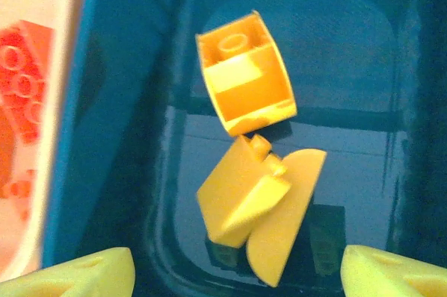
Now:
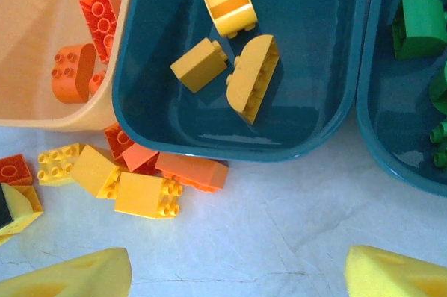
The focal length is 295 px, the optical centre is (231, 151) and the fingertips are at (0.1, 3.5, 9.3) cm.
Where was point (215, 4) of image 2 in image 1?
[224, 88]
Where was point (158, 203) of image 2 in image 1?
out of view
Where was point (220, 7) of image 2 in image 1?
[236, 100]
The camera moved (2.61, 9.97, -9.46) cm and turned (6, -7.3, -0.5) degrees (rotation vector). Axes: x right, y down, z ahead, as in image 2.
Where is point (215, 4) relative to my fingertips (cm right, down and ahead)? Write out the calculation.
In image 1: (224, 88)
Lens distortion: small
Corrected for the turn = (224, 88) rotated by (-6, 7.3, 0.5) degrees = (262, 120)
Disparity in y = 120 − 4 = 116 px
Pixels from centre = 120 − 151 = -31 px
Depth = (focal length × move down − pixels from centre × move ahead) ÷ disparity = (295 × 9.97 − (-31) × (-9.46)) ÷ 116 = (2941.15 − 293.26) ÷ 116 = 2647.89 ÷ 116 = 22.8 cm
Right of the camera ≈ -1.3 cm
Down from the camera ≈ -11.5 cm
From the fingertips = (right, down, depth) − fingertips = (-1.3, -11.5, 22.8) − (0.1, 3.5, 9.3) = (-1.4, -15.0, 13.5) cm
Would the fingertips close on that exact spot? no
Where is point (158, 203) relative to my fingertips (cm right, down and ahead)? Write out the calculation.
In image 1: out of view, so can't triangulate
Estimated depth ≈ 22.2 cm
Right of the camera = (x − centre x) × depth ÷ focal length = (158 − 231) × 22.2 ÷ 295 = -5.5 cm
Down from the camera = (y − centre y) × depth ÷ focal length = (203 − 151) × 22.2 ÷ 295 = 3.9 cm
From the fingertips = (right, down, depth) − fingertips = (-5.5, 3.9, 22.2) − (0.1, 3.5, 9.3) = (-5.6, 0.4, 12.9) cm
Would the fingertips close on that exact spot? no
